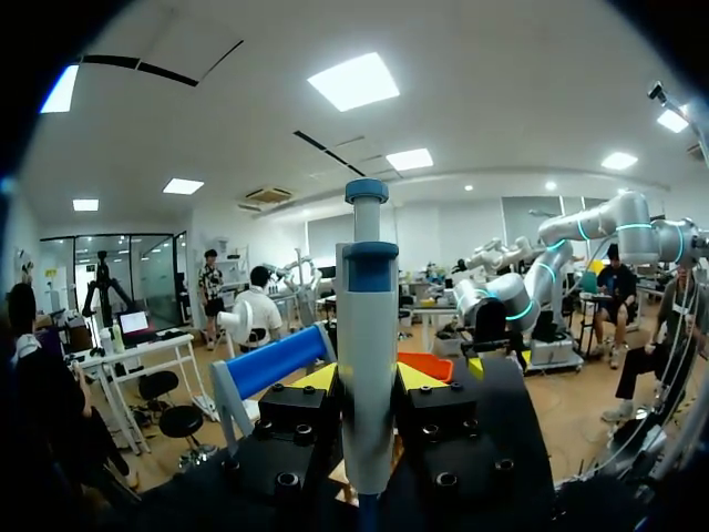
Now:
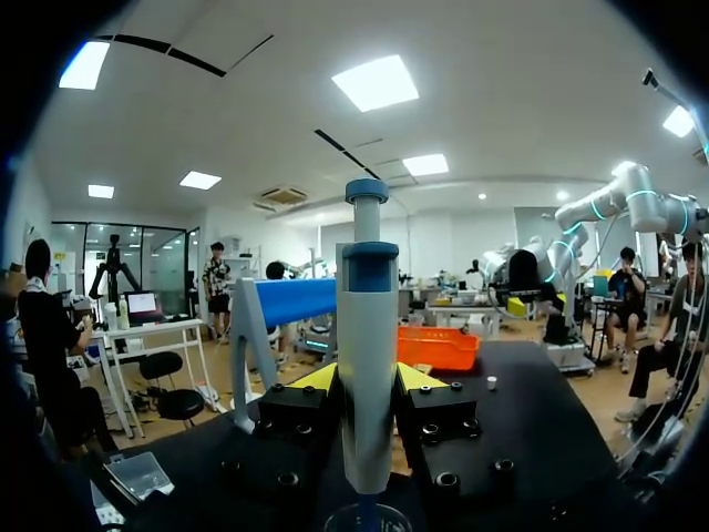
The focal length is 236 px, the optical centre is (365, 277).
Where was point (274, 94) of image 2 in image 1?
[249, 99]
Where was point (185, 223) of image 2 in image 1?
[172, 227]
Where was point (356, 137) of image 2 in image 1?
[337, 136]
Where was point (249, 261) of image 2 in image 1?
[237, 262]
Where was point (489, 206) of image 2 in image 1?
[476, 197]
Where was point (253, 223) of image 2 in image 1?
[239, 223]
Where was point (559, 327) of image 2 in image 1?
[547, 324]
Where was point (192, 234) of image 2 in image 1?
[179, 237]
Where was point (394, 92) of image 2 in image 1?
[374, 91]
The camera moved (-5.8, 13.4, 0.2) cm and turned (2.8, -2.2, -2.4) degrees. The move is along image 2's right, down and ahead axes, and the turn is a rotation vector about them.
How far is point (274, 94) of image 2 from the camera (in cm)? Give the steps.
In image 1: (249, 99)
Lens distortion: too large to triangulate
Depth by eye ~ 150.5 cm
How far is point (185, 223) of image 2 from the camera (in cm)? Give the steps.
In image 1: (172, 227)
Lens distortion: too large to triangulate
Depth by eye ~ 441.2 cm
